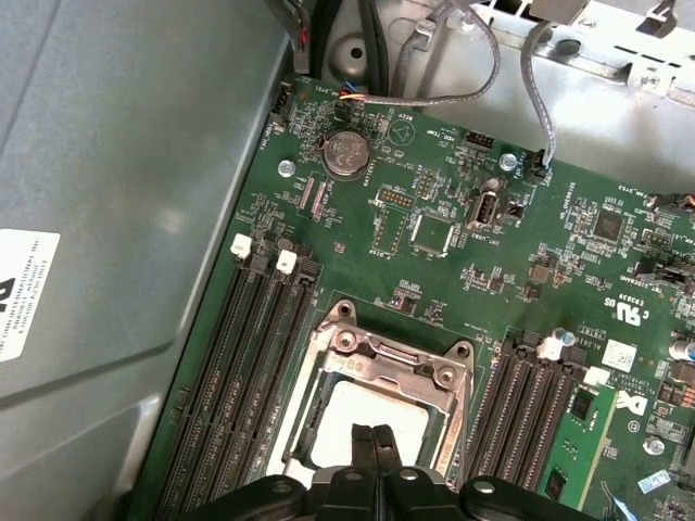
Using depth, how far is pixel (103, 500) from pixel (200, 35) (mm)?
188
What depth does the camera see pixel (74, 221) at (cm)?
10.0
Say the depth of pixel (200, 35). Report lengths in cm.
12.6
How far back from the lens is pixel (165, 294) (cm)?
16.4
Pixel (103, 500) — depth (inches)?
7.1
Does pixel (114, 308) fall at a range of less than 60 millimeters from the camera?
No
